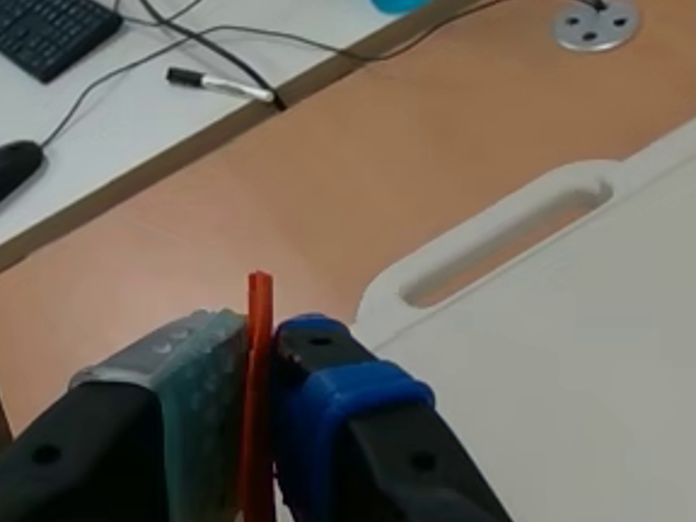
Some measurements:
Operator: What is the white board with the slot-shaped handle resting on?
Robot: It is resting on the light brown wooden surface.
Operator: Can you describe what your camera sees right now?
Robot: My gripper is holding a thin red-orange object above a wooden surface with a white board on it, near a white desktop with computer accessories, a marker and cables.
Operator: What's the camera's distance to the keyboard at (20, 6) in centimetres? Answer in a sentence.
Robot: I'd estimate 113.8 centimetres.
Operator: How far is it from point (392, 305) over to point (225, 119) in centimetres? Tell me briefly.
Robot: Approximately 53.4 centimetres.
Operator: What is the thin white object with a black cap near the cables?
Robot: It looks like a marker pen.
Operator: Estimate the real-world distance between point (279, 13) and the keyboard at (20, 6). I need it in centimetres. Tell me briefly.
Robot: About 35.1 centimetres apart.
